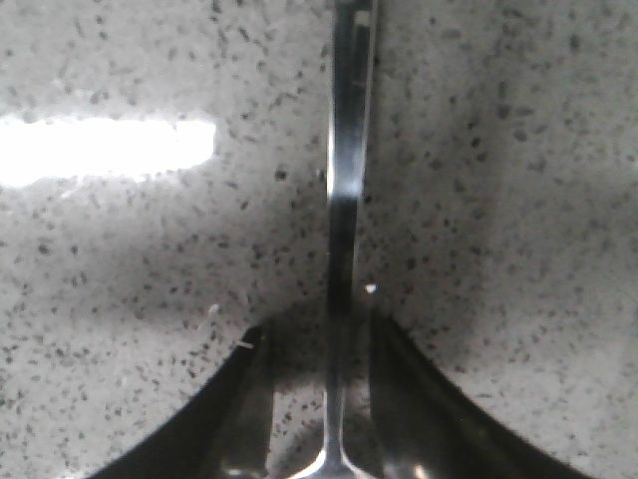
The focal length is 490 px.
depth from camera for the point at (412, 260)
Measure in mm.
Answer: 122 mm
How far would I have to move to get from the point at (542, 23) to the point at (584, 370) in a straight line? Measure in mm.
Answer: 96 mm
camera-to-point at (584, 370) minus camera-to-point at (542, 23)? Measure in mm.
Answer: 37 mm
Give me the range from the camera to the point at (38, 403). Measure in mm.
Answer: 129 mm
